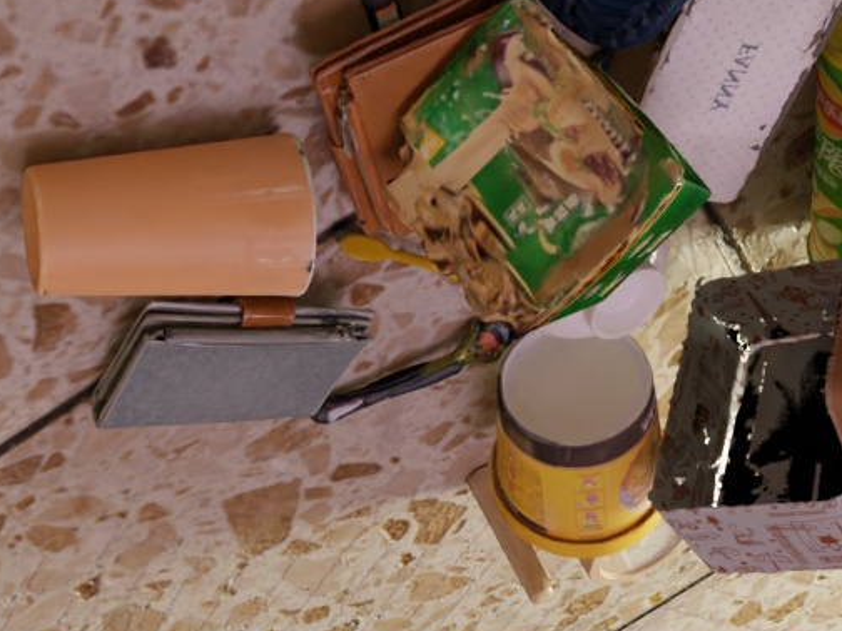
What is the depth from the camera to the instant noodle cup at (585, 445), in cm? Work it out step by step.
Opposite edges: (571, 338), (571, 557)
Physical span across the line of sight ≈ 13.5 cm
Apparent span = 557 − 338 = 219 px
Focal length ≈ 1530 px
Distance = focal length × physical span ÷ apparent span = 1530 × 13.5 ÷ 219 = 94.3 cm
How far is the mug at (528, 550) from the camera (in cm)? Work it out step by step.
Opposite edges: (467, 482), (680, 542)
Physical span across the line of sight ≈ 14.9 cm
Apparent span = √((680 − 467)² + (542 − 482)²) = 221 px
Distance = focal length × physical span ÷ apparent span = 1530 × 14.9 ÷ 221 = 103.2 cm
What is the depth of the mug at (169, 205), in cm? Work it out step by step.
Opposite edges: (21, 215), (315, 215)
Physical span across the line of sight ≈ 13.5 cm
Apparent span = 315 − 21 = 294 px
Distance = focal length × physical span ÷ apparent span = 1530 × 13.5 ÷ 294 = 70.3 cm
